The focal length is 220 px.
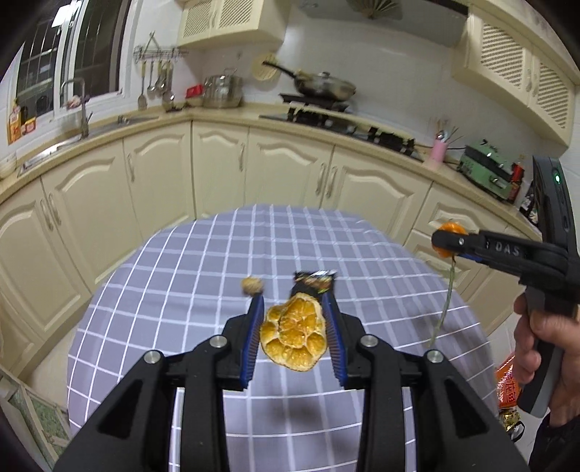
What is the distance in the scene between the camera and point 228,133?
3.152 feet

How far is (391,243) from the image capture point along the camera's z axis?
0.39 meters

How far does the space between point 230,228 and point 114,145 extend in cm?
83.0

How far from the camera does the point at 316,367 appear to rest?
0.20m

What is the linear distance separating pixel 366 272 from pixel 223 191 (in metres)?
1.02

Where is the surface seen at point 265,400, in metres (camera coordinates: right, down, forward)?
(-0.024, 0.142, 0.163)

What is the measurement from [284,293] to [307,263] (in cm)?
6.6

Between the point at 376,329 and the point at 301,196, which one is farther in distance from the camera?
the point at 301,196

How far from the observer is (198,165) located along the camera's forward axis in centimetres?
113.4

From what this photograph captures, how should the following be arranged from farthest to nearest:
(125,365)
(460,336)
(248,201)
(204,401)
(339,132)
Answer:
(248,201) > (339,132) > (460,336) > (125,365) > (204,401)

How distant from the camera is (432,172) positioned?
0.66 metres

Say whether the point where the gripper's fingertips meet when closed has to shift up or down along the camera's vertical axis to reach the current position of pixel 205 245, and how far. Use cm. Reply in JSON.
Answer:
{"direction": "up", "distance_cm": 3.0}

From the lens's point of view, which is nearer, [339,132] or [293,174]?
[339,132]

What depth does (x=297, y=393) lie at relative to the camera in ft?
0.56

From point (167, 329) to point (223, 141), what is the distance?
101.2cm

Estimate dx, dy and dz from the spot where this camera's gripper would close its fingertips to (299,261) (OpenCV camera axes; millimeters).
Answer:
(11, -7, 186)

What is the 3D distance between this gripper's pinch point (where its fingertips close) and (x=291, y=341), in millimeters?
33

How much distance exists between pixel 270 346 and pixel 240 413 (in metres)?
0.12

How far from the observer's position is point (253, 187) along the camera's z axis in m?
1.06

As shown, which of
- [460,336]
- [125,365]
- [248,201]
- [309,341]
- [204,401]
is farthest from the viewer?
[248,201]

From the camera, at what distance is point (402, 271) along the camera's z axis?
0.33m

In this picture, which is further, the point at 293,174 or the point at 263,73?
the point at 263,73

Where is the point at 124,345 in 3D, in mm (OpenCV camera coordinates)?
(-177, 110, 167)

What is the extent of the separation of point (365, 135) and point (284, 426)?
1.02 metres

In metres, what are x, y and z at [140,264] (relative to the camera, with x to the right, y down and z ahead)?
(-0.212, 0.032, 0.259)

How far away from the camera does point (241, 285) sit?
26.7cm

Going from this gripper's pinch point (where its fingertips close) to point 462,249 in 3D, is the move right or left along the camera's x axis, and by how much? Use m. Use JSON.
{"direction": "right", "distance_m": 0.127}
